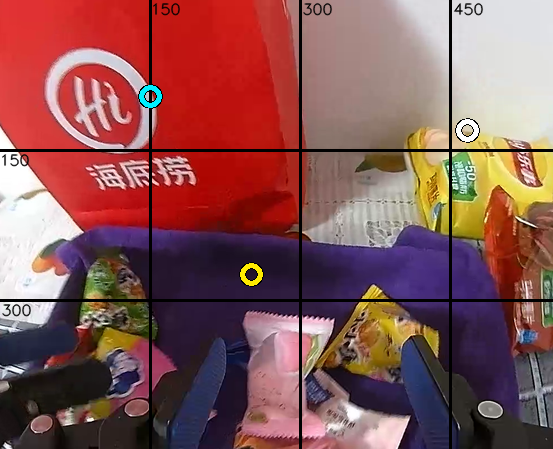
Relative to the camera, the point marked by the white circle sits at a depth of 31.6 centimeters.
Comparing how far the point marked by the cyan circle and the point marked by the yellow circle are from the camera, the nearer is the point marked by the cyan circle.
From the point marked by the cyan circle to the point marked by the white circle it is 30.5 centimeters.
